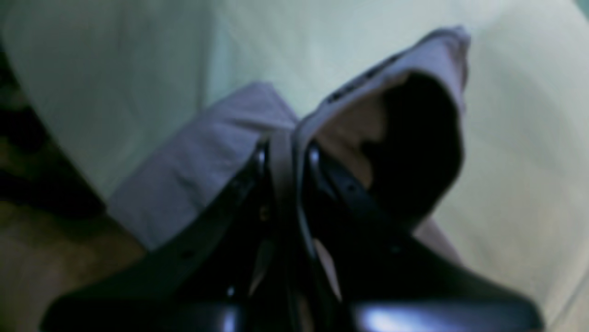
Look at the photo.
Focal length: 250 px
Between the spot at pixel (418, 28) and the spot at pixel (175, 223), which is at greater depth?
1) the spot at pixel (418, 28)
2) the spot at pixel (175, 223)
1) the spot at pixel (418, 28)
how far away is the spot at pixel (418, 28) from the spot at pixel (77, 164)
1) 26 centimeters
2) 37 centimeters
2) 37 centimeters
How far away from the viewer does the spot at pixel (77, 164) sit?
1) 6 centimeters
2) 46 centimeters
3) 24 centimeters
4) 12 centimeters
3) 24 centimeters
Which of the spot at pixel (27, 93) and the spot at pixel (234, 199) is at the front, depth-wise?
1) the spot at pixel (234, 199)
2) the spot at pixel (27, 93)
1) the spot at pixel (234, 199)
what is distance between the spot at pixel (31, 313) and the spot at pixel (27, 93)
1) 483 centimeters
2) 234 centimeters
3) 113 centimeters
3) 113 centimeters
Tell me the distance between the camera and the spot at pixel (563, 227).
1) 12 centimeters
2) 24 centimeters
2) 24 centimeters
